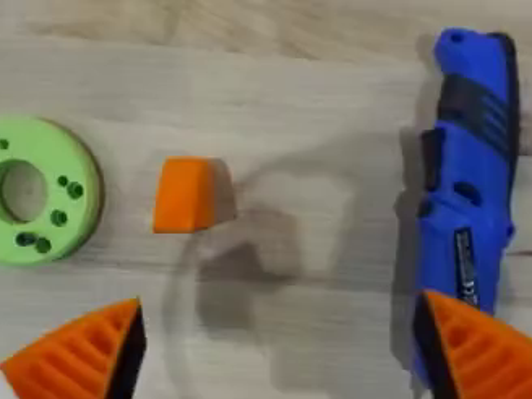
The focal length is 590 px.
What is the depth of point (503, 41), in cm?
32.0
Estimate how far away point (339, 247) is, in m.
0.37
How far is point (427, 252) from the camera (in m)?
0.34
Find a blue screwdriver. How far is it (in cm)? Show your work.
Location: (472, 211)
Edge pixels: (422, 167), (514, 173)
Span in the image = sqrt((514 - 422)^2 + (173 - 167)^2) = 92 px
Real span: about 5.0 cm
Distance = focal length * real span / span in the image = 590 * 5.0 / 92 = 32.1 cm
